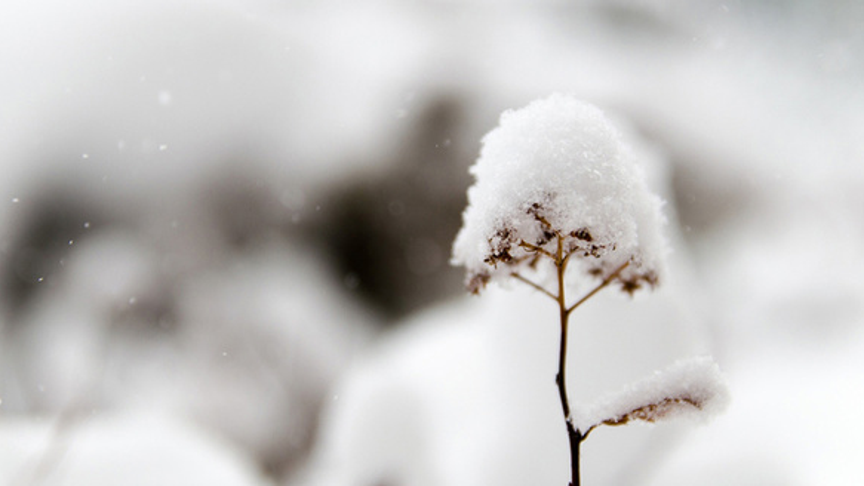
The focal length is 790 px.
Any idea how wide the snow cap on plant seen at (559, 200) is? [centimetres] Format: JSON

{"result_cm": 4.6}

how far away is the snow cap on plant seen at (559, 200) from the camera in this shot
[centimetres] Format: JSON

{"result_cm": 17.7}

